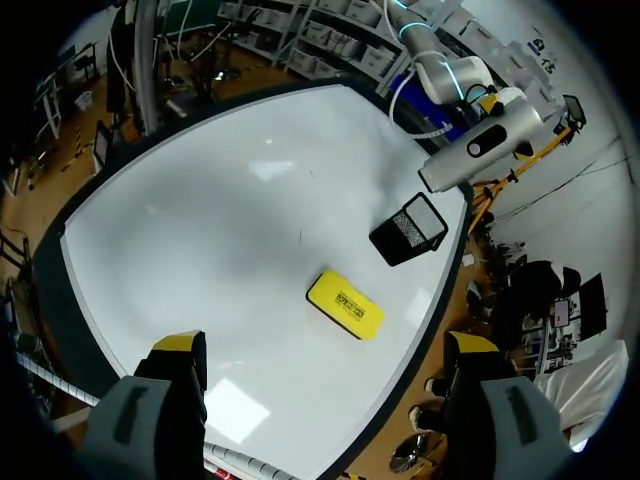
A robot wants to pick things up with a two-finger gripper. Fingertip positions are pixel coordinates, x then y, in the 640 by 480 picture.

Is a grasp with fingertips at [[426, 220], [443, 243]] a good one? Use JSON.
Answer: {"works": false, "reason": "finger_hits_object"}

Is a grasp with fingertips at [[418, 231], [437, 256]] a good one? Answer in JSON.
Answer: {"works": true}

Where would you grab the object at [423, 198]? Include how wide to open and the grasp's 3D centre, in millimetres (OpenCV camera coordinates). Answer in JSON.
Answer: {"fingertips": [[394, 208], [427, 255]], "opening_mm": 90, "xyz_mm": [133, -19, 305]}

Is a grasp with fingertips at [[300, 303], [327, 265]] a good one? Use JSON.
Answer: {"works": false, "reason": "off_balance"}

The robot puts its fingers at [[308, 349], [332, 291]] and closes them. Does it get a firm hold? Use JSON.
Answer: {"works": false, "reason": "finger_hits_object"}

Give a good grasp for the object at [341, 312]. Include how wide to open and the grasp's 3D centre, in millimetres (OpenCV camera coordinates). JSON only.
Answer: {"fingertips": [[328, 334], [353, 281]], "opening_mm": 87, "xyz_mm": [22, 86, 285]}

